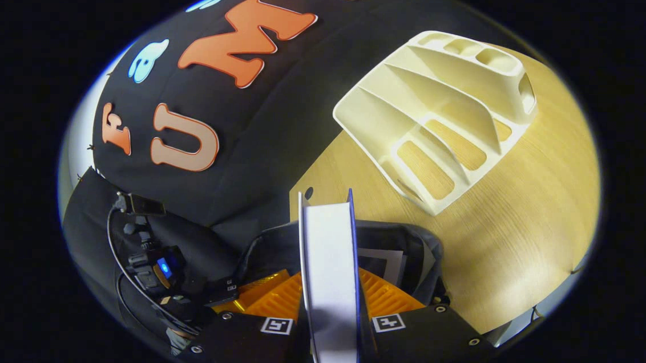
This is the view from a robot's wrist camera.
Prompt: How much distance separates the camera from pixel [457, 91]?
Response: 10.6 inches

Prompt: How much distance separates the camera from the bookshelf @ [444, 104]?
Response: 12.3 inches

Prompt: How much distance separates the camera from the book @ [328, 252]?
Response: 4.3 inches

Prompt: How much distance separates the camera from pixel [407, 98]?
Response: 12.7 inches

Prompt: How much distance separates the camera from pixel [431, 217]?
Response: 10.6 inches

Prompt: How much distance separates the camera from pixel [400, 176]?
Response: 13.9 inches

